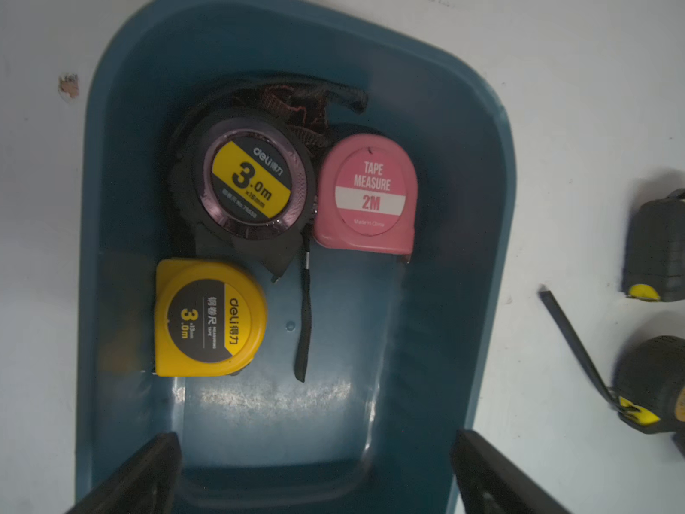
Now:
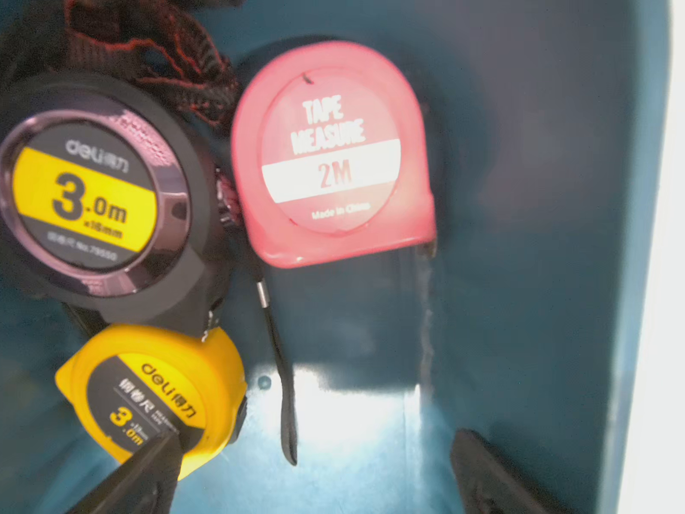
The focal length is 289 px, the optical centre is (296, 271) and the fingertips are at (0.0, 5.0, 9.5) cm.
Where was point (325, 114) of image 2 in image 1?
[374, 170]
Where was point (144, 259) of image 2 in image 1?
[271, 223]
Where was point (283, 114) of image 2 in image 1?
[353, 163]
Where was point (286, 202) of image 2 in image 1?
[342, 209]
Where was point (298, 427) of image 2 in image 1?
[305, 360]
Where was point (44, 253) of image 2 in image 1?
[215, 199]
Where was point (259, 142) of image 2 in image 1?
[337, 173]
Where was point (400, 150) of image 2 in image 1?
[404, 202]
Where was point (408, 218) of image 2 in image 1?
[400, 238]
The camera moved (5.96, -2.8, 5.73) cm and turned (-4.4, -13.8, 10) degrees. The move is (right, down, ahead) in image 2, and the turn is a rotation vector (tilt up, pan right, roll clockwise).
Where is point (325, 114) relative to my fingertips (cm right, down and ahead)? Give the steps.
Same point in image 1: (374, 170)
Lens distortion: small
With the camera's turn undone = (374, 170) rotated by (4.4, 13.8, -10) degrees = (435, 113)
Shift in x = 435 − 325 = 110 px
Pixels from centre = 435 − 296 = 139 px
Depth = (focal length × move right − pixels from centre × move ahead) ÷ shift = (289 × 5.96 − 139 × 5.73) ÷ 110 = (1722.44 − 796.47) ÷ 110 = 925.97 ÷ 110 = 8.4 cm
Right of the camera ≈ 0.9 cm
Down from the camera ≈ -4.3 cm
From the fingertips = (right, down, depth) − fingertips = (0.9, -4.3, 8.4) − (0.0, 5.0, 9.5) = (0.9, -9.3, -1.1) cm
Between the fingers? no
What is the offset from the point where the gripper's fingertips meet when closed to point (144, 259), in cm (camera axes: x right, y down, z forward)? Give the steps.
Same point in image 1: (271, 223)
Lens distortion: small
With the camera's turn undone = (271, 223) rotated by (4.4, 13.8, -10) degrees = (331, 199)
Shift in x = 331 − 144 = 187 px
Pixels from centre = 331 − 296 = 35 px
Depth = (focal length × move right − pixels from centre × move ahead) ÷ shift = (289 × 5.96 − 35 × 5.73) ÷ 187 = (1722.44 − 200.55) ÷ 187 = 1521.89 ÷ 187 = 8.1 cm
Right of the camera = (x − centre x) × depth ÷ focal length = (144 − 296) × 8.1 ÷ 289 = -4.3 cm
Down from the camera = (y − centre y) × depth ÷ focal length = (259 − 271) × 8.1 ÷ 289 = -0.3 cm
From the fingertips = (right, down, depth) − fingertips = (-4.3, -0.3, 8.1) − (0.0, 5.0, 9.5) = (-4.3, -5.3, -1.4) cm
Between the fingers? no
